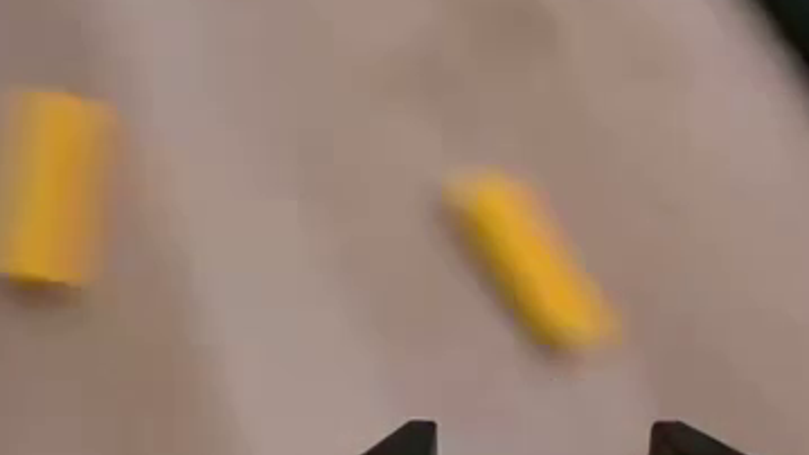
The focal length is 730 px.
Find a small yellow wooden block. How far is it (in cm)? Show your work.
Location: (546, 284)
Opposite edges: (472, 175), (587, 345)
Span in pixels = √((587 - 472)² + (345 - 175)²) = 205 px
Actual span ≈ 8.0 cm
Distance from the camera = focal length × actual span / span in pixels = 730 × 8.0 / 205 = 28.5 cm
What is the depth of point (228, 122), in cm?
28.9
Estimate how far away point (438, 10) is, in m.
0.33
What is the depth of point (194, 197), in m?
0.27
